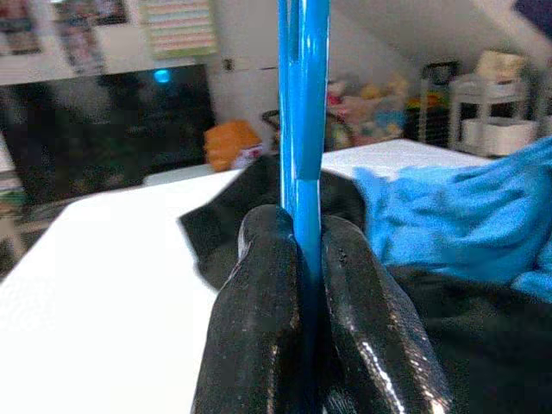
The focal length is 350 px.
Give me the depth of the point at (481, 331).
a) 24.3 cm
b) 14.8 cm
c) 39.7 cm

b)

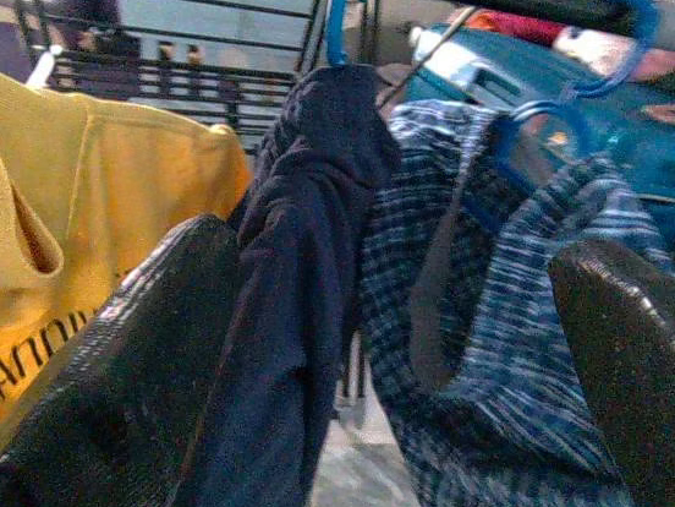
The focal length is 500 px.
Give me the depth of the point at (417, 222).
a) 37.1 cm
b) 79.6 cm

a)

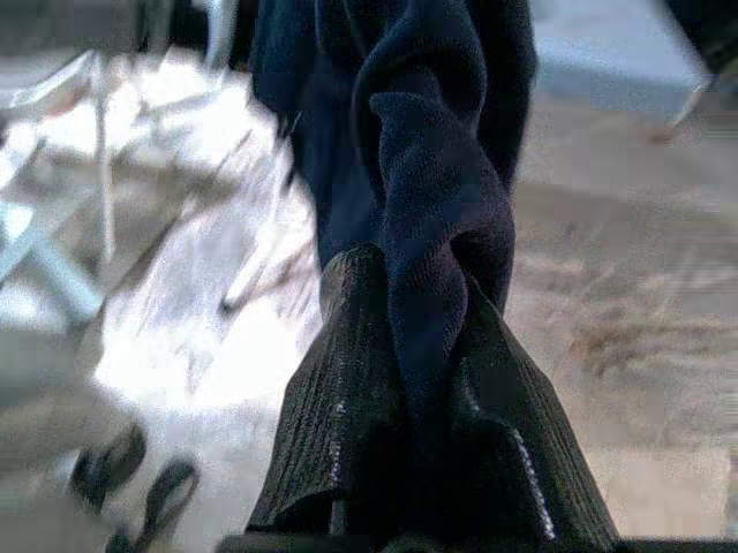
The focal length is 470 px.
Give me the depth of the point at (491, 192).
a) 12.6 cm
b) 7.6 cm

b)

